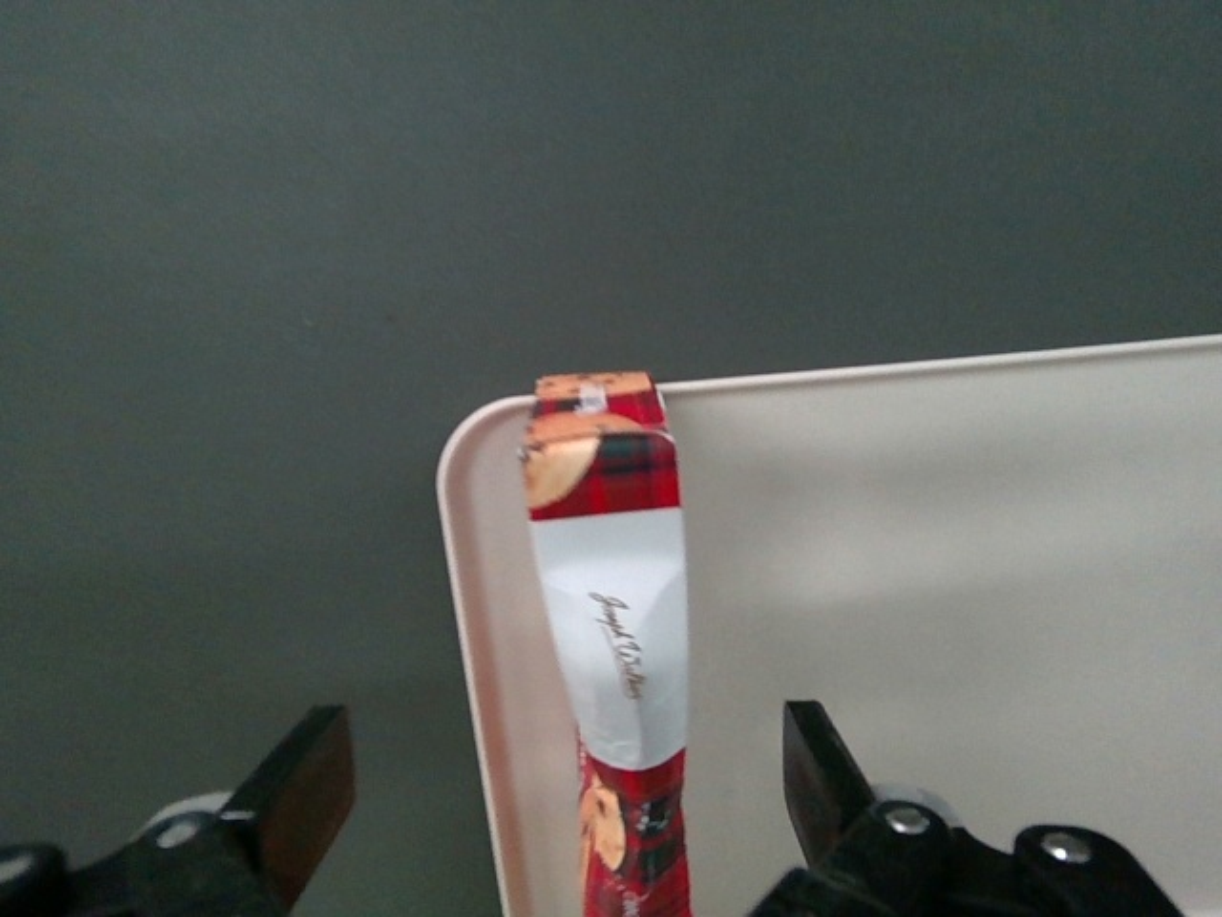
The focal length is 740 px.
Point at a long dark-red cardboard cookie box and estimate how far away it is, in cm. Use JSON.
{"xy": [617, 667], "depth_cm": 17.7}
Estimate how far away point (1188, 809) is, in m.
0.301
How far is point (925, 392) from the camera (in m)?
0.261
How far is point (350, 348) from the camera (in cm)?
25.5
